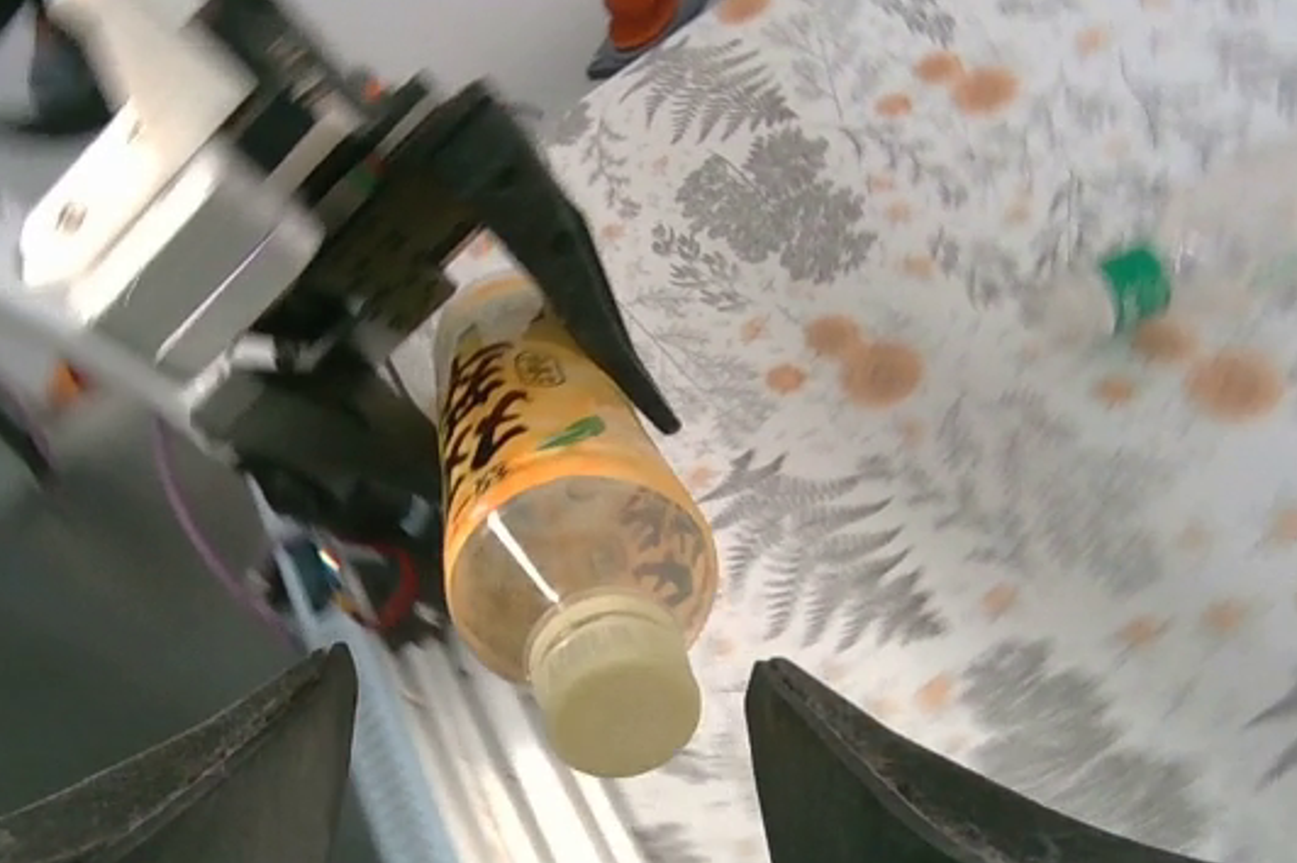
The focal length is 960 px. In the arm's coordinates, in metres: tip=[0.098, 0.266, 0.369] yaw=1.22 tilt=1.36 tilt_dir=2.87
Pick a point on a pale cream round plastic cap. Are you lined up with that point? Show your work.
Pale cream round plastic cap: at (613, 681)
Going straight down, the gripper lands at: (610, 727)
Offset right in the image ≈ 0.003 m
Offset up in the image ≈ 0.007 m
Image right, in the arm's axes = (cos(yaw), sin(yaw)) = (cos(1.22), sin(1.22)) = (0.344, 0.939)
Image up, in the arm's axes = (-sin(yaw), cos(yaw)) = (-0.939, 0.344)
Move = offset right × image right + offset up × image up = 0.003 × (0.344, 0.939) + 0.007 × (-0.939, 0.344) = (-0.006, 0.005) m
Target = tip + move = (0.098, 0.266) + (-0.006, 0.005) = (0.092, 0.271) m
Length of the move = √((-0.006)² + 0.005²) = 0.008 m
Lined up (within 0.02 m)? 0.008 < 0.02, so yes
